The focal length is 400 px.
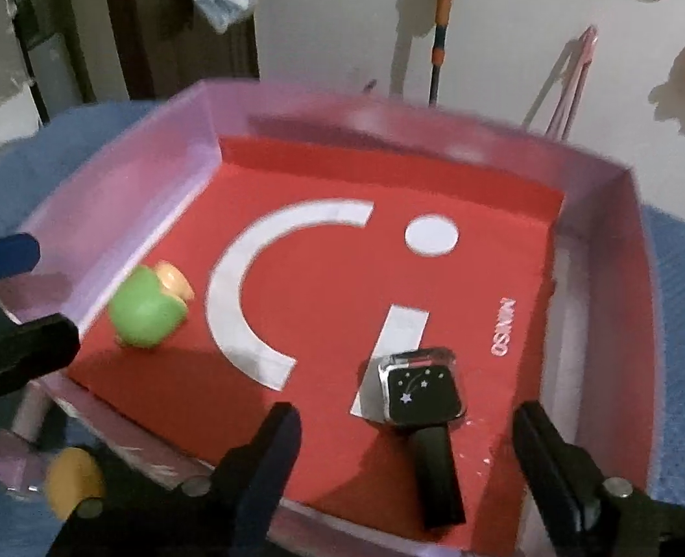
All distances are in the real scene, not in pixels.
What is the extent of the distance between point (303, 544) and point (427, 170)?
221mm

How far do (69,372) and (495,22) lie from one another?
1.16 meters

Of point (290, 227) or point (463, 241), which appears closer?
point (463, 241)

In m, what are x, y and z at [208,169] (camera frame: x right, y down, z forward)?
(-0.113, -0.090, 0.309)

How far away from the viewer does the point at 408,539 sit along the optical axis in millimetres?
134

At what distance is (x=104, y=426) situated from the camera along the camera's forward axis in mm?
144

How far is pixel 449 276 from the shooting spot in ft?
0.72

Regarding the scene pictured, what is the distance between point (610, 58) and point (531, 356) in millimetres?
1061

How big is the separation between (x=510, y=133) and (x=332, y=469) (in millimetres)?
205

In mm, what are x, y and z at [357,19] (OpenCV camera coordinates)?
(15, -801, 1048)

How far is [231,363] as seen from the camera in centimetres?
19.5

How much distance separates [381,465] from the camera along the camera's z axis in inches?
6.18

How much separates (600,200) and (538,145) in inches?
2.06

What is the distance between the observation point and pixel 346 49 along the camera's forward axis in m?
1.14

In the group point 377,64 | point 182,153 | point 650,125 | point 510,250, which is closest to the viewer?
point 510,250

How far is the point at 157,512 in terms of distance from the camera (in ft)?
0.22

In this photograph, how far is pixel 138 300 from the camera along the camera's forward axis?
0.18m

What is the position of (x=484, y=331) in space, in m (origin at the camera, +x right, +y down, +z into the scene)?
(0.073, 0.027, 0.195)

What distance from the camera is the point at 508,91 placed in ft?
3.29

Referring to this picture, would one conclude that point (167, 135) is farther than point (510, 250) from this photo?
Yes

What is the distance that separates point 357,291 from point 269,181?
0.12m

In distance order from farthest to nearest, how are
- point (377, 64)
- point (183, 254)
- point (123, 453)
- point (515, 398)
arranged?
point (377, 64)
point (183, 254)
point (515, 398)
point (123, 453)

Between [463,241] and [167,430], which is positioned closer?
[167,430]
